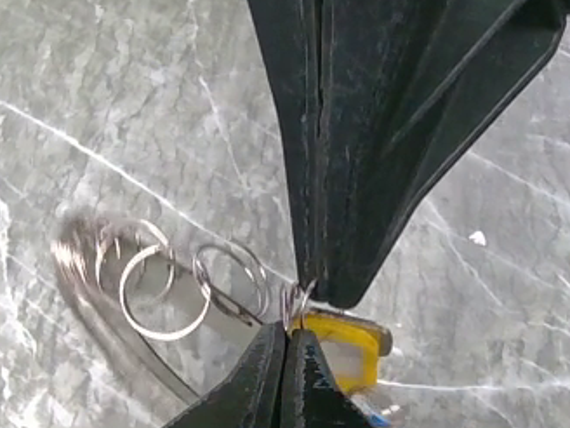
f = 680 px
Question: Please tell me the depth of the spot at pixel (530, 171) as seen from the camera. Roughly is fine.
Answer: 40 cm

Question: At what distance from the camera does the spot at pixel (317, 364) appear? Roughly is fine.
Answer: 12 cm

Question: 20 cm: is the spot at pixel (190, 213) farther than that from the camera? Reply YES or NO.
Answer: YES

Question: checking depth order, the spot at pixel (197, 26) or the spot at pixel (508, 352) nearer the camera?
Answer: the spot at pixel (508, 352)

